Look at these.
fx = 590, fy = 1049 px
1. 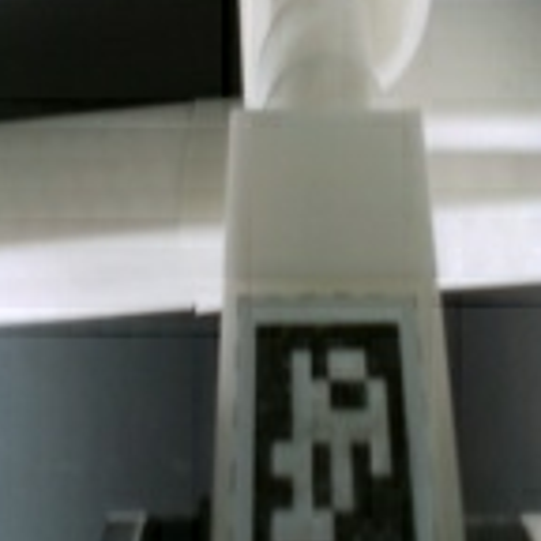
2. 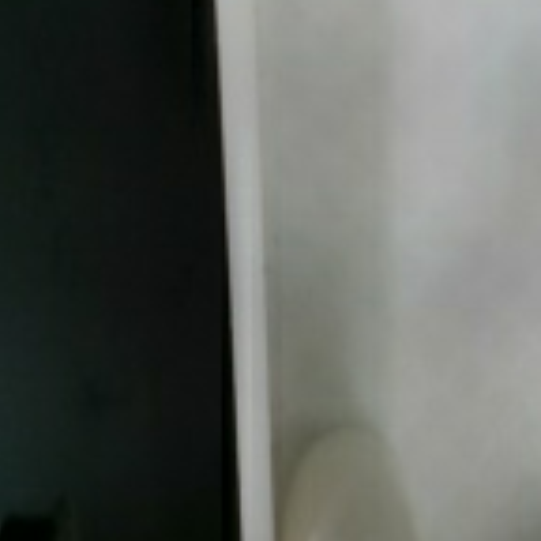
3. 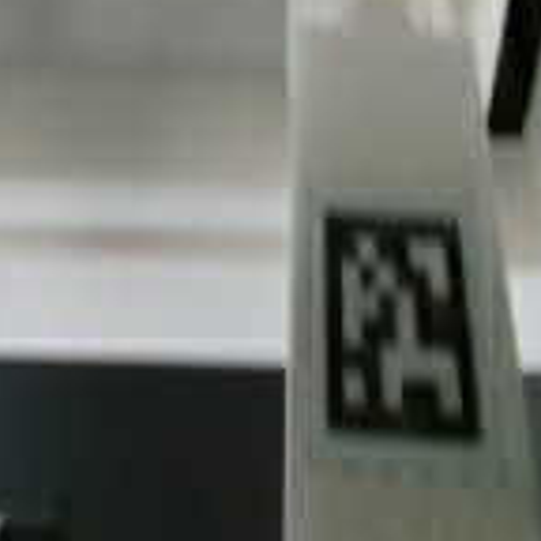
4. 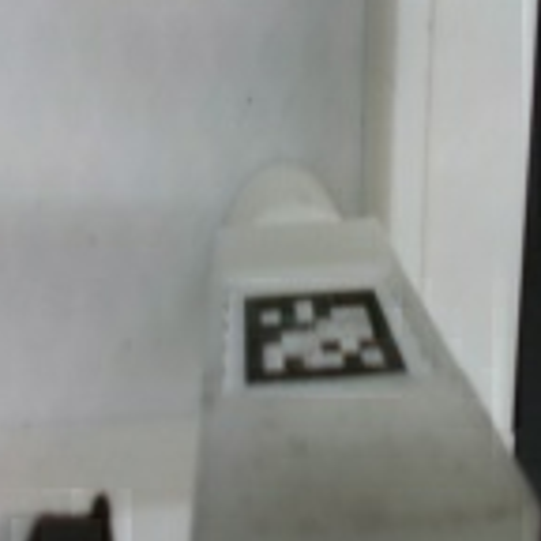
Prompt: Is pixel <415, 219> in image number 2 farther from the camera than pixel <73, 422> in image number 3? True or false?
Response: false

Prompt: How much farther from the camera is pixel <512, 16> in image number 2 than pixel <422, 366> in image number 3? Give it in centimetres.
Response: 4.9 cm

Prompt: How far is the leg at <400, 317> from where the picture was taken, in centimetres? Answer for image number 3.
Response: about 8.1 cm

